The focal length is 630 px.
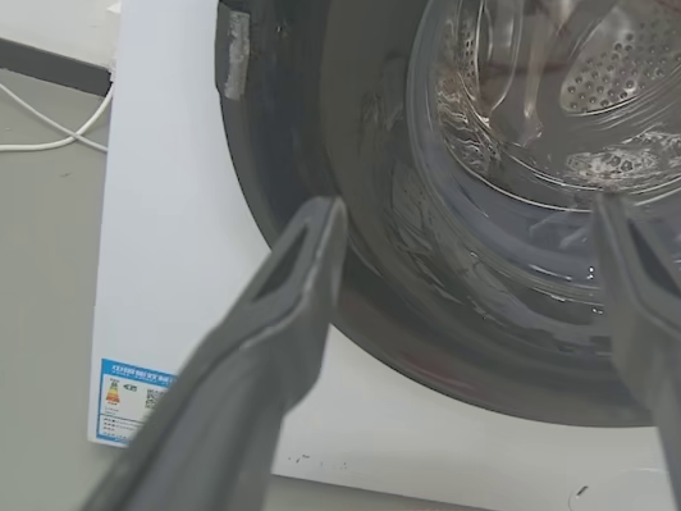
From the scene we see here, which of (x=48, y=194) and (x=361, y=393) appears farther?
(x=48, y=194)

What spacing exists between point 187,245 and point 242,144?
121 mm

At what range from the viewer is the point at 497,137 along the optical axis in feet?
1.350

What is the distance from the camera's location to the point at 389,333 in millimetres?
444

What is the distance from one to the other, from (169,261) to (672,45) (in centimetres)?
37.2

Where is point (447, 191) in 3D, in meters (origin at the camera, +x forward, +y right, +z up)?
(0.407, 0.069, 0.042)

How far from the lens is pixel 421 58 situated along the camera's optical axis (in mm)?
353

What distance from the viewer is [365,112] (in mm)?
359

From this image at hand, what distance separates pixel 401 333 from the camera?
0.444 metres

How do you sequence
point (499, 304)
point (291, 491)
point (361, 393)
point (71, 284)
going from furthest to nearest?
point (71, 284) → point (291, 491) → point (361, 393) → point (499, 304)

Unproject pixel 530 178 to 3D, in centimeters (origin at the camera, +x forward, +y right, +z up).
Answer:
(42.6, 13.2, 5.3)

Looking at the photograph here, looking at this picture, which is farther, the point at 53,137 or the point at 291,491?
the point at 53,137

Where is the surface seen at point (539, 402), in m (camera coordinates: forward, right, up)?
(0.463, 0.146, -0.110)

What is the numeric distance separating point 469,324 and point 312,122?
0.595 feet

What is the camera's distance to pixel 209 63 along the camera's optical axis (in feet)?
1.203

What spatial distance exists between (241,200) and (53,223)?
1.781 feet

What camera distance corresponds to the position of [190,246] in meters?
0.463

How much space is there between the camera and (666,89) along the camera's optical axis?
0.382 metres

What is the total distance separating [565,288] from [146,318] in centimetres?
31.0

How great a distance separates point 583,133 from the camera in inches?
16.16

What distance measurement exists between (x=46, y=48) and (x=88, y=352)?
602mm

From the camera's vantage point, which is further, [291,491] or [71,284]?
[71,284]

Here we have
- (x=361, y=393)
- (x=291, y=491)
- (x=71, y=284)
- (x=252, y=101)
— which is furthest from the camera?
(x=71, y=284)
